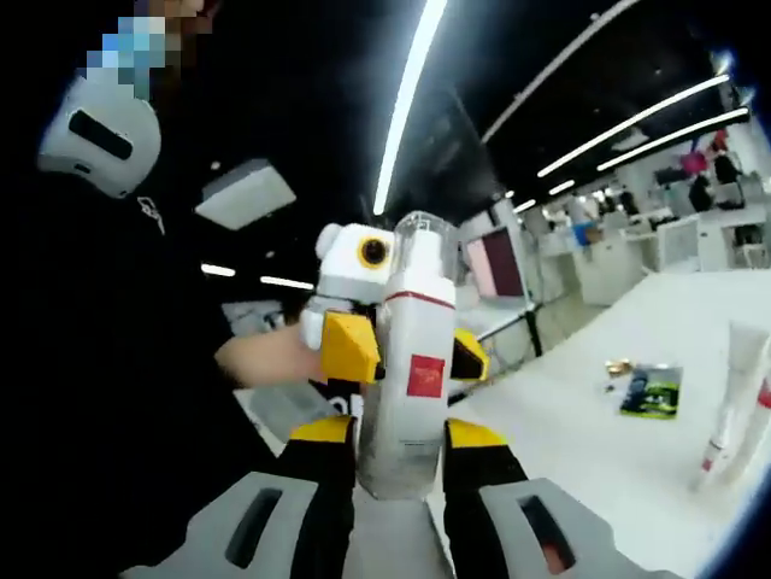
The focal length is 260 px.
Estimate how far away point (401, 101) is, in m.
1.721
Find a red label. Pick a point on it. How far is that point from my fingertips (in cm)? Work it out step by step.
Where the fingertips would meet: pixel (421, 406), depth ≈ 12.8 cm
Red label: pixel (427, 370), depth ≈ 9.3 cm
Forward = object depth − fingertip depth = 9.3 − 12.8 = -3.5 cm
Right of the fingertips ≈ -0.1 cm
Down from the fingertips ≈ -3.0 cm
Distance = √(forward² + right² + down²) = √((-3.5)² + (-0.1)² + (-3.0)²) = 4.6 cm
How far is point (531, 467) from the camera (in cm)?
28.9
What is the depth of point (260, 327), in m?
4.414
